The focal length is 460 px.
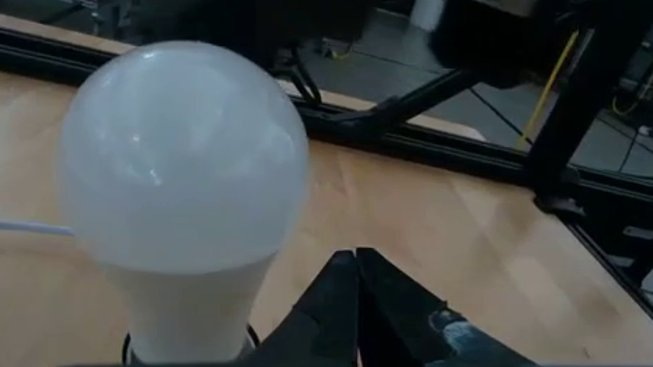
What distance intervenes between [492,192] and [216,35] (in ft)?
1.402

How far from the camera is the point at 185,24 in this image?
128mm

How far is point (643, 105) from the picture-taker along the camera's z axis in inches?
157.75

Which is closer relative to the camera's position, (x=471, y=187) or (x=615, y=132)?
(x=471, y=187)

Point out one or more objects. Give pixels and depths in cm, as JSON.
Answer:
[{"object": "bulb", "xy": [184, 174], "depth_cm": 8.9}]

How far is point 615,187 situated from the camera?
1.884 feet

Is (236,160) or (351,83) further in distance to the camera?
(351,83)

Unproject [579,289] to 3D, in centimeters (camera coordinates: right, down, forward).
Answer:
(20.8, 8.7, 37.6)

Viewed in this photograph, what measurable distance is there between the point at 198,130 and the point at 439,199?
386 mm

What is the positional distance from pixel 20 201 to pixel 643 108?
15.735 ft

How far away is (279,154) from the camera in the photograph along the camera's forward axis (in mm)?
100

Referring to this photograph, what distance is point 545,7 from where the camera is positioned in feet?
0.467

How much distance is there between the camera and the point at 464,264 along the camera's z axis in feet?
1.187

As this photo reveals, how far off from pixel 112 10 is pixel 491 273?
3.489m

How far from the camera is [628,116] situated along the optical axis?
4.121 meters

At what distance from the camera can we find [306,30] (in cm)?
16.1

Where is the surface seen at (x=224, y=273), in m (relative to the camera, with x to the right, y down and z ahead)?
(-0.022, 0.020, 0.098)

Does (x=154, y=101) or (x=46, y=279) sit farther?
(x=46, y=279)
